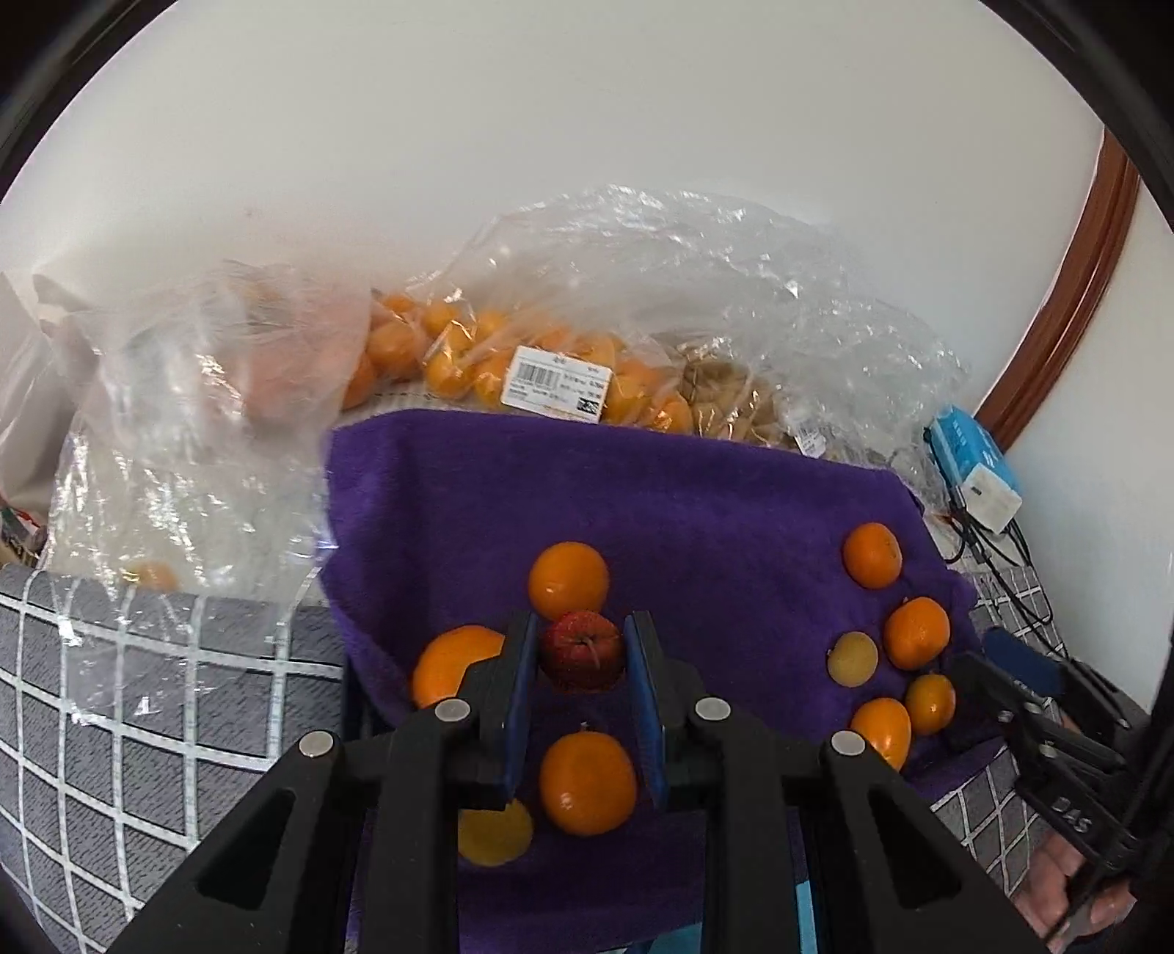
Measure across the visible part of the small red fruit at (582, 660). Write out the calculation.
Physical size ≈ 2.1 cm
Endpoints: (582, 610), (582, 690)
Apparent size = 690 - 610 = 80 px
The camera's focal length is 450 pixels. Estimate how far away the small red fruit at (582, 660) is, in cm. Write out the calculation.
Distance = focal length · physical size / apparent size = 450 · 2.1 / 80 = 11.8 cm
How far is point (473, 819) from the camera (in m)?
0.109
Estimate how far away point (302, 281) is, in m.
0.207
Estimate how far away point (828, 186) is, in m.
0.251
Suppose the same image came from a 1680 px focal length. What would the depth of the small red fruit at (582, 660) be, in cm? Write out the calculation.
Distance = focal length · physical size / apparent size = 1680 · 2.1 / 80 = 44.1 cm
